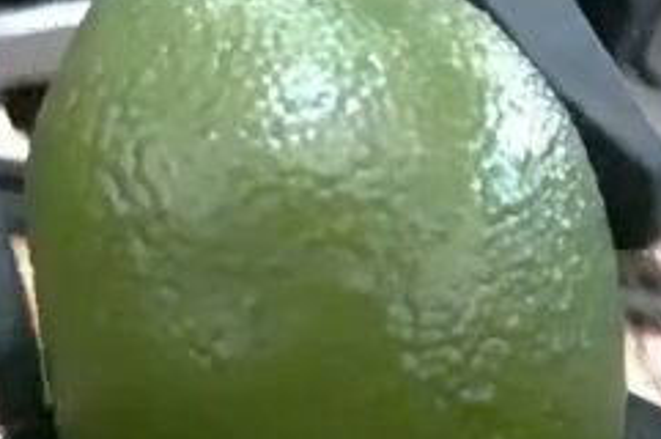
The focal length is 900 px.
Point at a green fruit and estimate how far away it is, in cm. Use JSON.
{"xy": [327, 270], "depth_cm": 6.3}
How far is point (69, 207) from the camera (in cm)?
6.9
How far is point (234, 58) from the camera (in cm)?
6.6
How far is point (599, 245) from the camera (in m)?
0.074
